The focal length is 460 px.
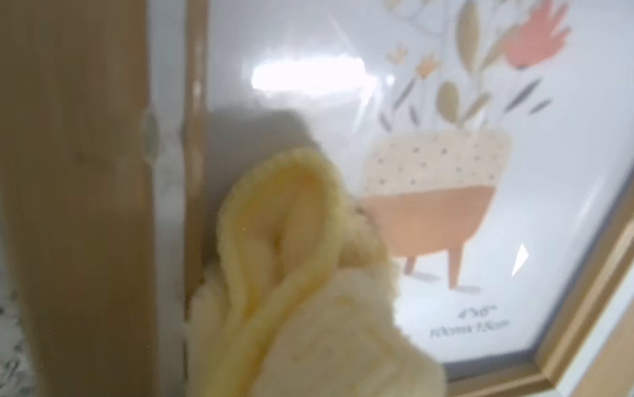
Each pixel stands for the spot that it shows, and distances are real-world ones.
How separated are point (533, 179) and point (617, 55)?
0.025 m

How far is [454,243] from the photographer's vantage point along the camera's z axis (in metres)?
0.108

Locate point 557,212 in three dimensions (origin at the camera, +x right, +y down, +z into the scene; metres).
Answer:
(0.051, 0.002, 0.114)

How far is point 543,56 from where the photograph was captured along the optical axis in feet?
0.278

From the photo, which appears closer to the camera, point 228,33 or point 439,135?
point 228,33

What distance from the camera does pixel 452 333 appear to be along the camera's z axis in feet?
0.429

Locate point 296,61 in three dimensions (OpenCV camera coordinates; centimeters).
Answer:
(-0.3, -1.9, 6.6)

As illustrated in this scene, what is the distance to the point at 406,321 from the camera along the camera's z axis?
0.120 m

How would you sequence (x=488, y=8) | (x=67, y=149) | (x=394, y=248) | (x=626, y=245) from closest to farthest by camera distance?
(x=67, y=149) < (x=488, y=8) < (x=394, y=248) < (x=626, y=245)

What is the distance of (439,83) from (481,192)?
0.031m

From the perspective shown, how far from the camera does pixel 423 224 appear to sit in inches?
3.93

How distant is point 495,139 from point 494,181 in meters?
0.010

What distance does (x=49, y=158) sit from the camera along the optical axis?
0.052 m

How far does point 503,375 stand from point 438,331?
0.130ft

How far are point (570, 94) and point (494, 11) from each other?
0.089 ft

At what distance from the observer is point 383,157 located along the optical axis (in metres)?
0.084

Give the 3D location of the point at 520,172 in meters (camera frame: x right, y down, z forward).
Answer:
(0.039, -0.005, 0.101)

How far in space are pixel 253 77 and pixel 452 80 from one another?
33 millimetres

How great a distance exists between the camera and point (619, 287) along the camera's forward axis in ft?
0.451

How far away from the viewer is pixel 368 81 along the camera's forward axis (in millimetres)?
72

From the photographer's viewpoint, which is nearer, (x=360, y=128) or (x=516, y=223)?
(x=360, y=128)

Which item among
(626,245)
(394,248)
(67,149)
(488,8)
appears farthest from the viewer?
(626,245)

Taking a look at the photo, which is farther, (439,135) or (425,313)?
(425,313)
